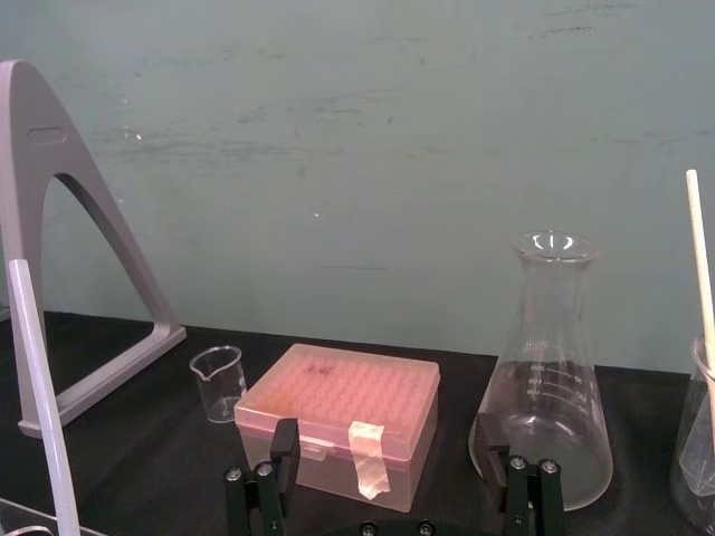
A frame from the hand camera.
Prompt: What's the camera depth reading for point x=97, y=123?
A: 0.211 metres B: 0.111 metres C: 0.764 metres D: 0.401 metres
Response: C: 0.764 metres

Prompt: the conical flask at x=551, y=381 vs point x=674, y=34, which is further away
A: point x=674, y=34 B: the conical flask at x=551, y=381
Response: A: point x=674, y=34

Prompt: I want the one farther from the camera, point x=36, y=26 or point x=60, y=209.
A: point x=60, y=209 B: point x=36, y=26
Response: A: point x=60, y=209

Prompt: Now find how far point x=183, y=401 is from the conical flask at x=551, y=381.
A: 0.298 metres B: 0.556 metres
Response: A: 0.298 metres

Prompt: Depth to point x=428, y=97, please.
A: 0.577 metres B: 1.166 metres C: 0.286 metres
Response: A: 0.577 metres

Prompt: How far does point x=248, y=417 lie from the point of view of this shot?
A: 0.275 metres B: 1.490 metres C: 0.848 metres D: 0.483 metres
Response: A: 0.275 metres

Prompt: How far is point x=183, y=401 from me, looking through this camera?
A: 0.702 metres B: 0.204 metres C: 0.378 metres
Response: C: 0.378 metres

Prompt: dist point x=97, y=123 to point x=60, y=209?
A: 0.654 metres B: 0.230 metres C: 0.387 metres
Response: B: 0.230 metres

